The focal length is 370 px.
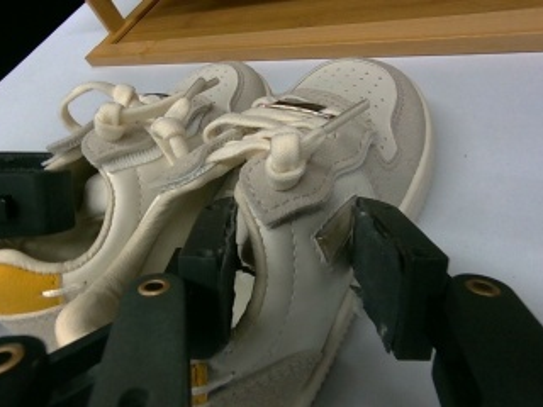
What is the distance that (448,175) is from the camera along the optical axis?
14.8 centimetres

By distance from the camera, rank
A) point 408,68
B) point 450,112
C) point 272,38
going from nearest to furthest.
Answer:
point 450,112
point 408,68
point 272,38

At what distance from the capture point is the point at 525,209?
13.1 cm

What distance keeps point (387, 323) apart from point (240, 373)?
35 mm

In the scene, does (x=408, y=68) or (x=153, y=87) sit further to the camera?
(x=153, y=87)

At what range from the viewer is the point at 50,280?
10.1cm

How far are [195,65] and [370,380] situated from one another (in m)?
0.237

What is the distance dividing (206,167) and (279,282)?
3.3 cm

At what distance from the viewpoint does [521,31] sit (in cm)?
16.8

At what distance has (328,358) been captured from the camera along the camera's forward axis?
0.104 m

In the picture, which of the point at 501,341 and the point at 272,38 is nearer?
the point at 501,341

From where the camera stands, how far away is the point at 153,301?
0.062 metres

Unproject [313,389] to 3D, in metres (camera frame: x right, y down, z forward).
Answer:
(0.011, 0.049, 0.098)

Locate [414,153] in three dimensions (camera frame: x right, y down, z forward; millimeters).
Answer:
(55, -19, 143)

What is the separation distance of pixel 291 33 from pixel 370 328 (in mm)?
188

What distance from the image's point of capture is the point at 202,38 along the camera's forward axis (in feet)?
0.889

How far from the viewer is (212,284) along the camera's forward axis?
67 millimetres

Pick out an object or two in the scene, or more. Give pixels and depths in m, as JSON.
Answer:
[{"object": "white sheet", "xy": [531, 170], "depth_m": 0.138}]
